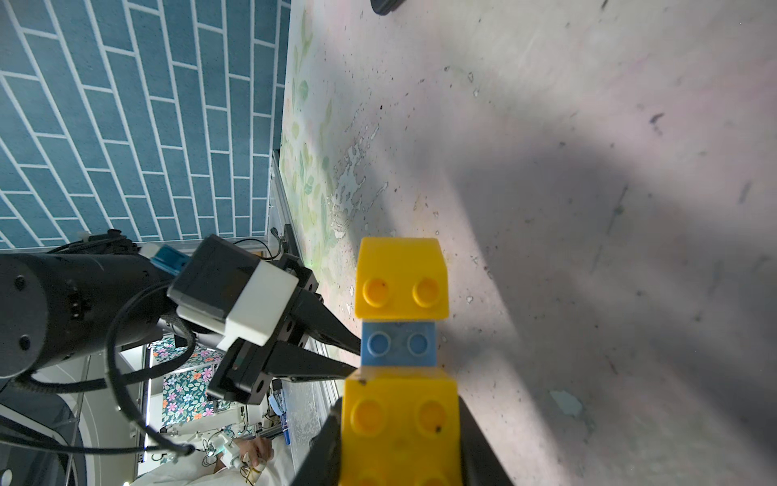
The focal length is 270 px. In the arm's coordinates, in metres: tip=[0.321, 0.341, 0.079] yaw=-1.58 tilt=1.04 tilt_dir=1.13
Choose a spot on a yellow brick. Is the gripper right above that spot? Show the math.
Yellow brick: at (399, 404)
Spot straight below the gripper: (514, 358)
Offset right in the picture ≈ 0.018 m (measured parallel to the ground, though from here the point appears left of the landing spot)
Offset up in the picture ≈ 0.014 m (measured parallel to the ground, though from here the point appears below the landing spot)
Picture right, in the arm's axes = (cos(yaw), sin(yaw)) = (cos(-1.58), sin(-1.58)) = (-0.009, -1.000)
Picture up, in the arm's axes = (-sin(yaw), cos(yaw)) = (1.000, -0.009)
Move = offset right * picture right + offset up * picture up = 0.018 * (-0.009, -1.000) + 0.014 * (1.000, -0.009) = (0.014, -0.018) m
New position = tip + move = (0.321, 0.341) + (0.014, -0.018) = (0.335, 0.323) m
Distance to move = sqrt(0.014^2 + (-0.018)^2) = 0.023 m
Lined up (within 0.02 m)? 0.023 >= 0.02, so no
